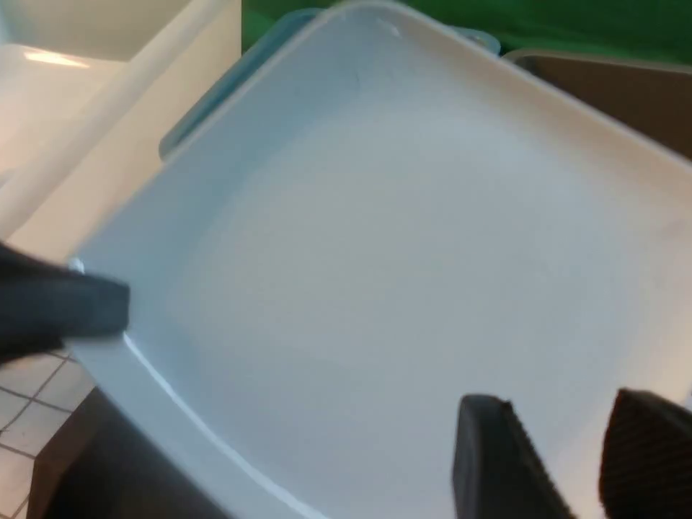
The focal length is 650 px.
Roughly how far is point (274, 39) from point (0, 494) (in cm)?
48.4

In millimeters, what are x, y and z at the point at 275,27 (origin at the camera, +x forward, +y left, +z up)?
(684, 73, 241)

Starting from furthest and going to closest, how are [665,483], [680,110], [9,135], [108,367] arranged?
[9,135]
[680,110]
[108,367]
[665,483]

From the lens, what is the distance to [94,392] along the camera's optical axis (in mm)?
448

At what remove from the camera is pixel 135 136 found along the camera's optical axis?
54.0cm

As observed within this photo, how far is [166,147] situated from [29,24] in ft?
1.437

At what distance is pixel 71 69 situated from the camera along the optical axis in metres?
0.809

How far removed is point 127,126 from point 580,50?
1.478ft

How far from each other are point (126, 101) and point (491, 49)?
35.3 centimetres

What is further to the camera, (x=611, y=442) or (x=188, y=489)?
(x=188, y=489)

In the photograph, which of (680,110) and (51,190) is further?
(680,110)

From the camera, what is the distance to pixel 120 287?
0.288 metres

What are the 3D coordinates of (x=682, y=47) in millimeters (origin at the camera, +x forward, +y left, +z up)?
(648, -322, 202)

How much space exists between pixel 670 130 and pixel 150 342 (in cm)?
54.8

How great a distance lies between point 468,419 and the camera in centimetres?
10.1

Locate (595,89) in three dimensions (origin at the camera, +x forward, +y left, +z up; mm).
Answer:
(640, -237, 162)

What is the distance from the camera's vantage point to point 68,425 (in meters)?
0.423

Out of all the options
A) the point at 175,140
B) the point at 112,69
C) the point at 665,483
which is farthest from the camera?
the point at 112,69

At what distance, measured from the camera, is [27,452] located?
1.415 feet

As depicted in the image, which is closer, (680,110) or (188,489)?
(188,489)

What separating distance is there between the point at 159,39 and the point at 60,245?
0.210 metres

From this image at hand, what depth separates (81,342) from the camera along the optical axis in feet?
0.901

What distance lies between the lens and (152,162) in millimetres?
580
